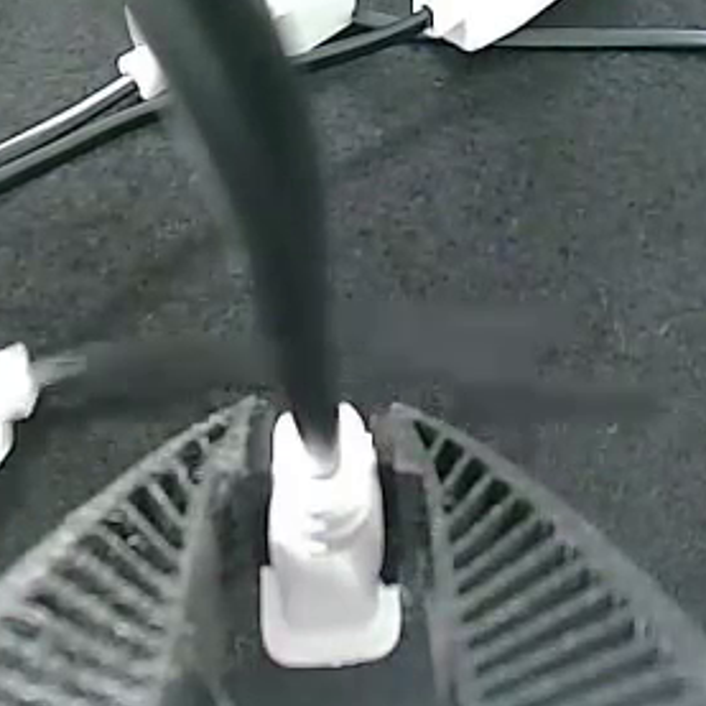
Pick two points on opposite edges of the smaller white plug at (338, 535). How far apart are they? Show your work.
True span ~ 1.2 cm
Endpoints: (268, 535), (383, 535)
Apparent span = 383 - 268 = 115 px
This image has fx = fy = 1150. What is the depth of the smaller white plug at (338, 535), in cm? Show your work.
Depth = focal length * true span / apparent span = 1150 * 1.2 / 115 = 12.0 cm
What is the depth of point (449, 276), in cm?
24.3
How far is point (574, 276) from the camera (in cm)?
24.2
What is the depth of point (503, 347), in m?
0.234
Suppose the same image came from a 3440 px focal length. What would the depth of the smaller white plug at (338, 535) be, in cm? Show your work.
Depth = focal length * true span / apparent span = 3440 * 1.2 / 115 = 35.9 cm
